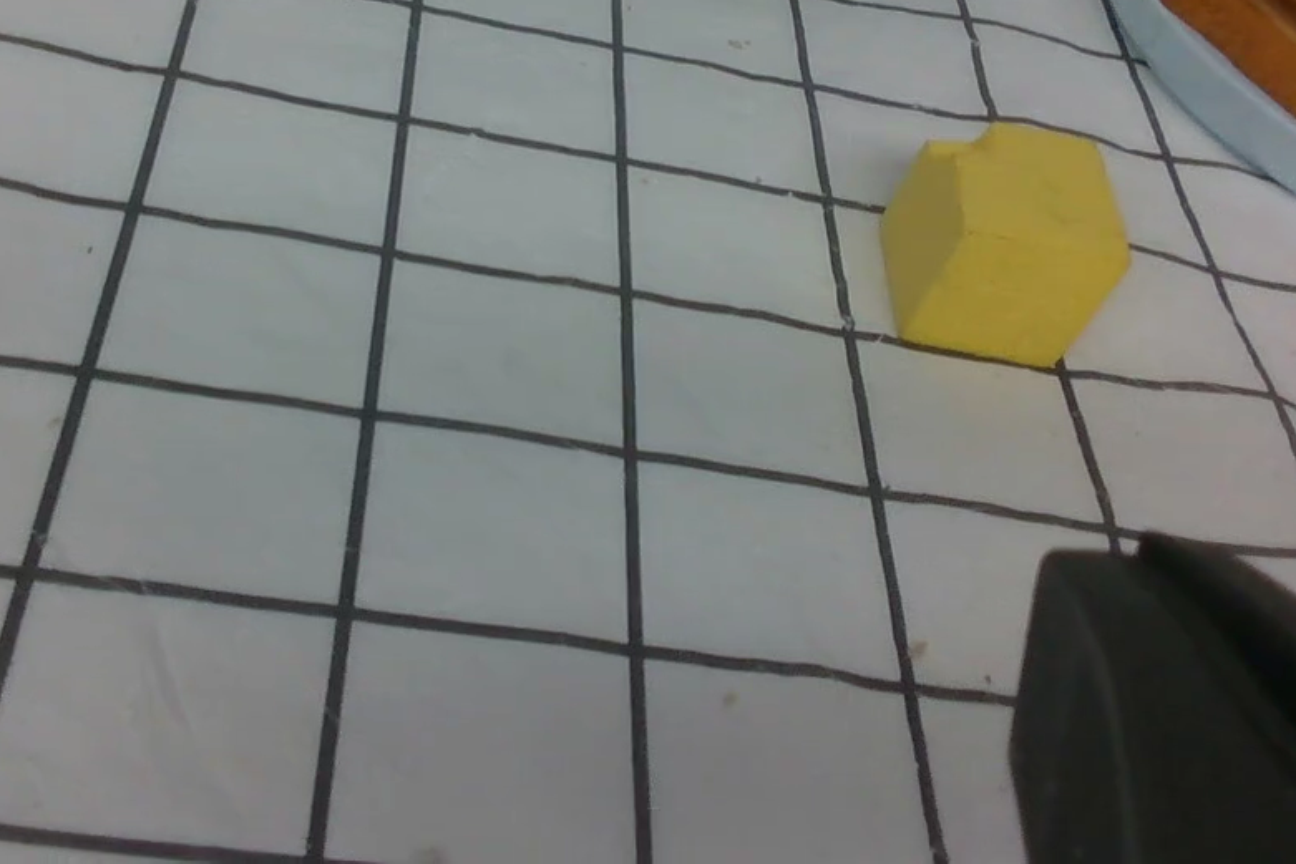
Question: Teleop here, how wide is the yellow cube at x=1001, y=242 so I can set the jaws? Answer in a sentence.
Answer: The true width of the yellow cube at x=1001, y=242 is 5.1 centimeters.

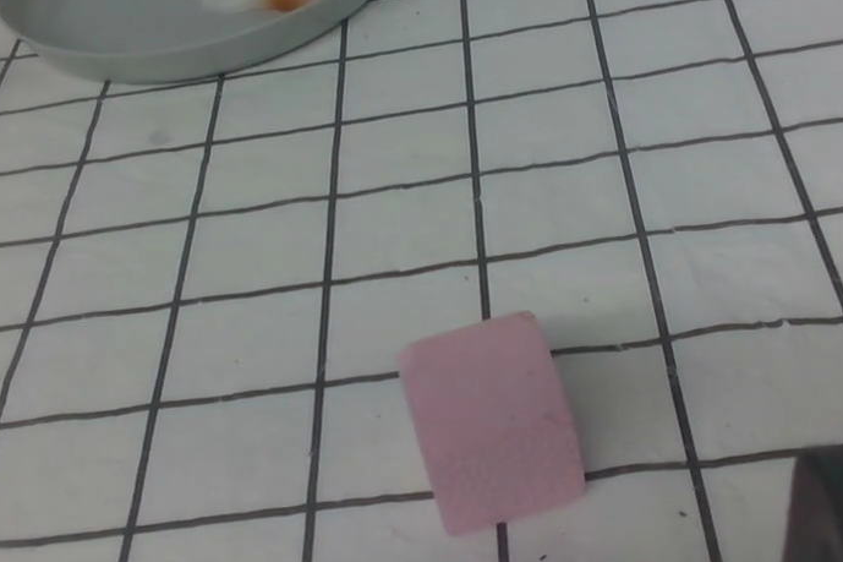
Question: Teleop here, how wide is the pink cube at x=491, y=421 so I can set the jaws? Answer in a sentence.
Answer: The true width of the pink cube at x=491, y=421 is 3.5 centimeters.

